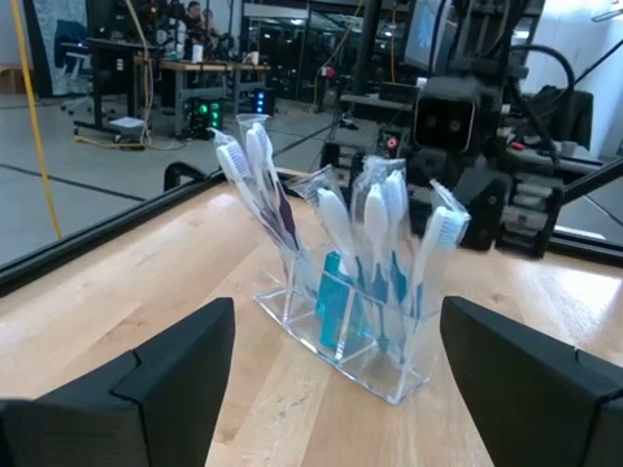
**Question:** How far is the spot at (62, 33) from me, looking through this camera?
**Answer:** 3.92 meters

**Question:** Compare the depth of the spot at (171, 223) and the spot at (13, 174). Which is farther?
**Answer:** the spot at (13, 174)

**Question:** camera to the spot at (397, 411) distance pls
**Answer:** 0.32 meters

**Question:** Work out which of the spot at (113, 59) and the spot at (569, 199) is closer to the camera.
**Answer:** the spot at (569, 199)

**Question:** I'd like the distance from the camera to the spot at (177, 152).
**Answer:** 3.43 meters

